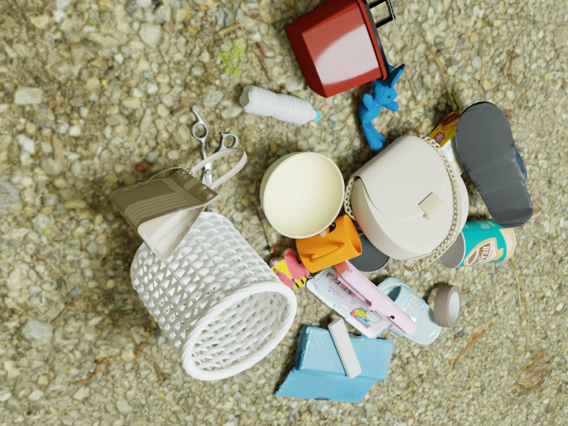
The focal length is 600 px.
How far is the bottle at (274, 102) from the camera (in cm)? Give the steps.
Edge pixels: (240, 95), (320, 117)
True span ≈ 13.6 cm
Span in the image = √((320 - 240)² + (117 - 95)²) = 83 px
Distance = focal length · true span / span in the image = 600 · 13.6 / 83 = 98.3 cm
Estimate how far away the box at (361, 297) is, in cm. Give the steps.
Edge pixels: (329, 267), (409, 335)
True span ≈ 20.1 cm
Span in the image = √((409 - 329)² + (335 - 267)²) = 105 px
Distance = focal length · true span / span in the image = 600 · 20.1 / 105 = 114.9 cm
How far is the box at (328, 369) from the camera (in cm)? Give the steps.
Edge pixels: (294, 360), (386, 377)
True span ≈ 19.2 cm
Span in the image = √((386 - 294)² + (377 - 360)²) = 94 px
Distance = focal length · true span / span in the image = 600 · 19.2 / 94 = 122.6 cm
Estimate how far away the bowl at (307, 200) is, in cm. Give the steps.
Edge pixels: (302, 151), (302, 238)
True span ≈ 14.9 cm
Span in the image = 238 - 151 = 87 px
Distance = focal length · true span / span in the image = 600 · 14.9 / 87 = 102.8 cm
